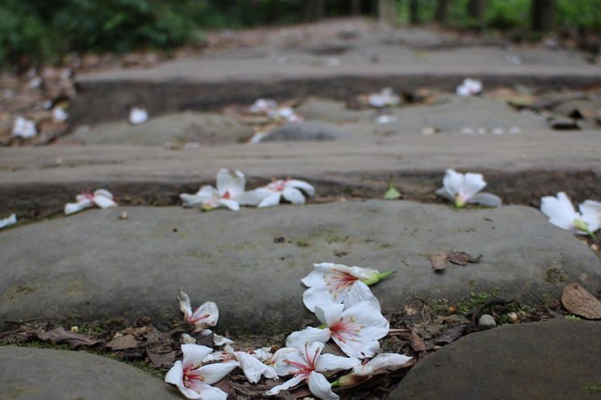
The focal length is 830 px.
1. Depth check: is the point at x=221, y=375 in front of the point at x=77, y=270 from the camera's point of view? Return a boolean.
true
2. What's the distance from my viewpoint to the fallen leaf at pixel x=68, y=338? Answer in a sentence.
It's about 57.9 centimetres away.
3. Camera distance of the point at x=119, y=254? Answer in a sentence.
The point at x=119, y=254 sits about 65.8 centimetres away.
